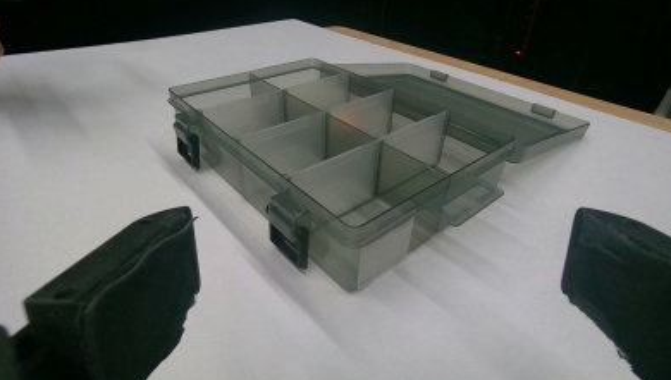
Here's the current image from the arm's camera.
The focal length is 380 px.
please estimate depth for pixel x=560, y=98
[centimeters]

42.3 centimeters.

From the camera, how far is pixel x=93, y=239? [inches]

7.8 inches.

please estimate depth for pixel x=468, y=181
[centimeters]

18.8 centimeters.

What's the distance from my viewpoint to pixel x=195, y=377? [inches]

5.5 inches.

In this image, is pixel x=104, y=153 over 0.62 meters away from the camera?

No.

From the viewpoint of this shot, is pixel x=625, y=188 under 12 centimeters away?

No.

